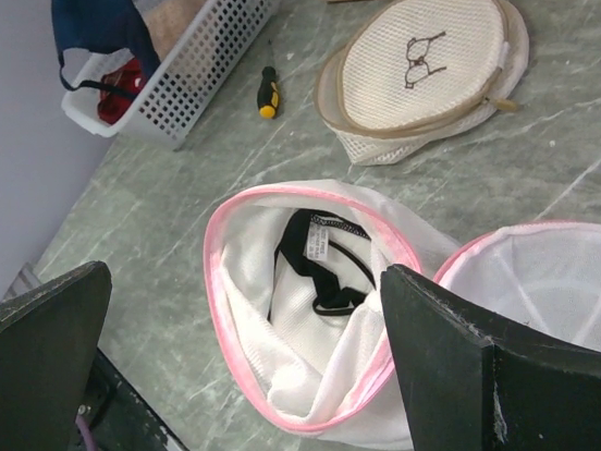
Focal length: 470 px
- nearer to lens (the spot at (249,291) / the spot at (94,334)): The spot at (94,334).
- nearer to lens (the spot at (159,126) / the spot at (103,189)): The spot at (159,126).
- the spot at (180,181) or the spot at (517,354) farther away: The spot at (180,181).
